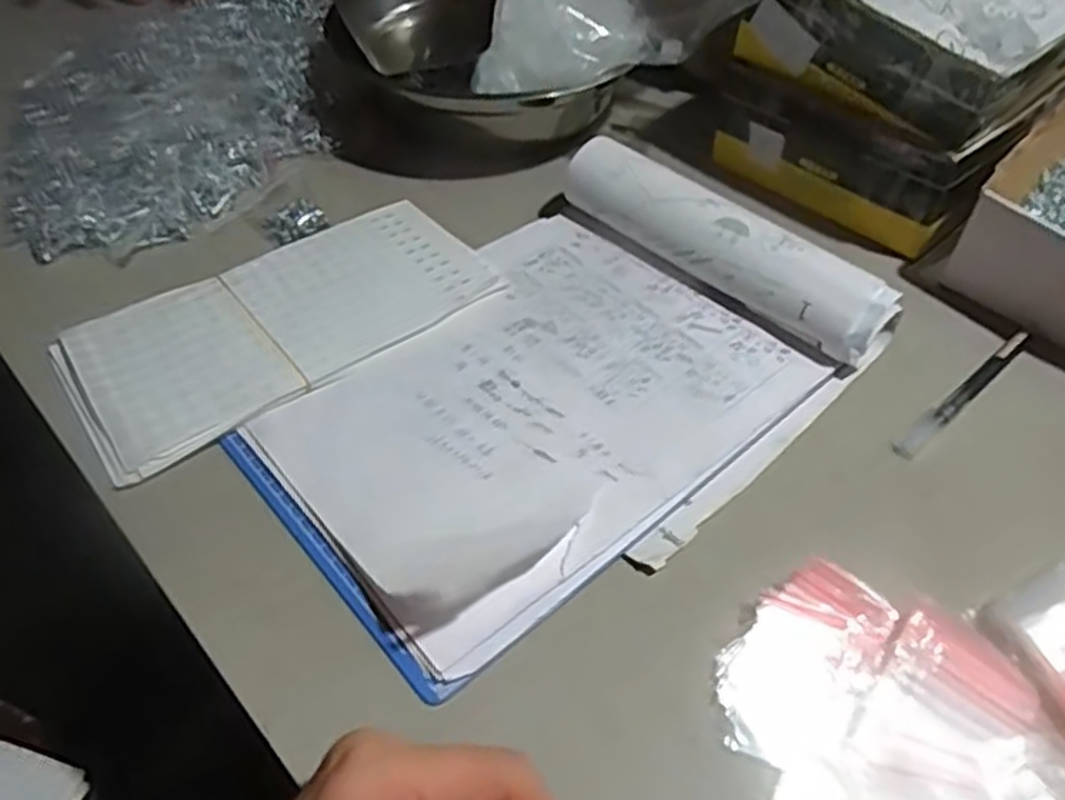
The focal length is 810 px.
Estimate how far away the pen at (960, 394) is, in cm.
45.5
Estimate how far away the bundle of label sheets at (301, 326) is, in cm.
48.7
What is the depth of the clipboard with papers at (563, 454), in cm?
44.1
